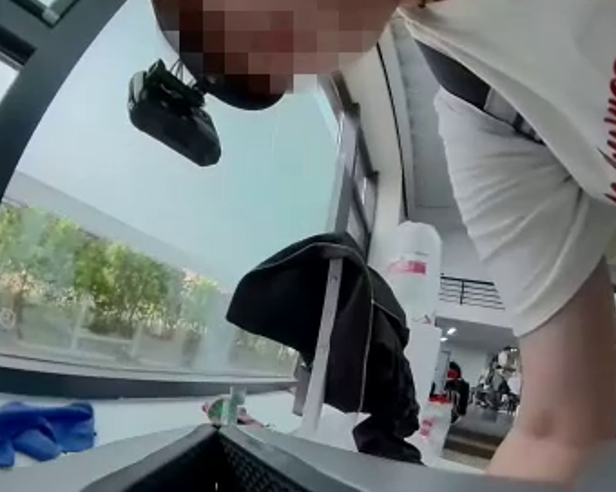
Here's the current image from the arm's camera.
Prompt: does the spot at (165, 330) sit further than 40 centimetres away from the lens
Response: yes

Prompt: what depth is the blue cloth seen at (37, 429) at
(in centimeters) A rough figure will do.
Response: 19 centimetres

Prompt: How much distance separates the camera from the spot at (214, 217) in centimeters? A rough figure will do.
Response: 88 centimetres

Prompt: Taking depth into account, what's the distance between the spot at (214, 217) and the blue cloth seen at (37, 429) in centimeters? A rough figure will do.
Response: 77 centimetres

